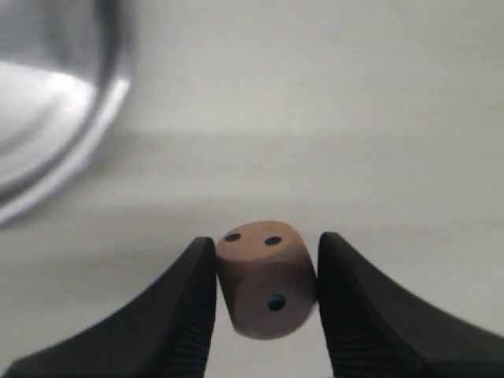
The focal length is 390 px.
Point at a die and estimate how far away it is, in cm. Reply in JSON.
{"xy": [264, 267], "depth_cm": 11.1}
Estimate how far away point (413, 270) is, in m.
0.28
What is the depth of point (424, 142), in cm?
27.5
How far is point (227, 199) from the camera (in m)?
0.24
